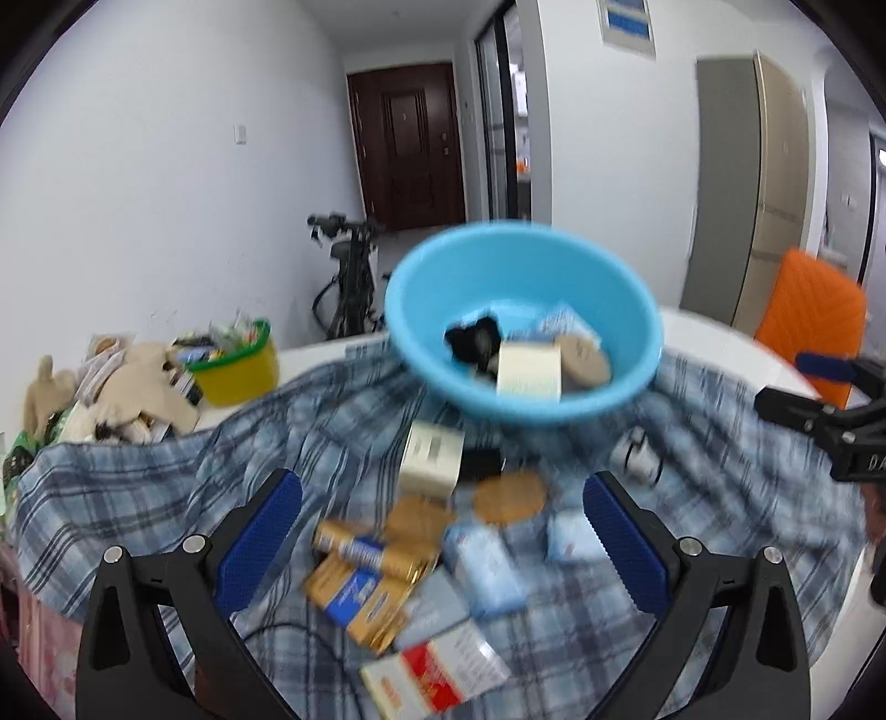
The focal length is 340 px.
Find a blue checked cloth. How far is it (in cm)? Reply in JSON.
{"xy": [567, 638], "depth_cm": 18.9}
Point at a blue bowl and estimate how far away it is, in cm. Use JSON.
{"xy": [509, 271], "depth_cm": 46.3}
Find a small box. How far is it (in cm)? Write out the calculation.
Pixel: (432, 456)
Edges: (424, 495), (439, 426)
Apparent size = sqrt((439 - 424)^2 + (495 - 426)^2) = 71 px
Actual size: about 6.6 cm
Depth = focal length * actual size / apparent size = 340 * 6.6 / 71 = 31.6 cm
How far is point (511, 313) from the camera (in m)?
0.480
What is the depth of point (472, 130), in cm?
279.2
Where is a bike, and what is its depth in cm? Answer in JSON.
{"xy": [355, 316], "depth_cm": 113.5}
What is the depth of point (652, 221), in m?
1.437
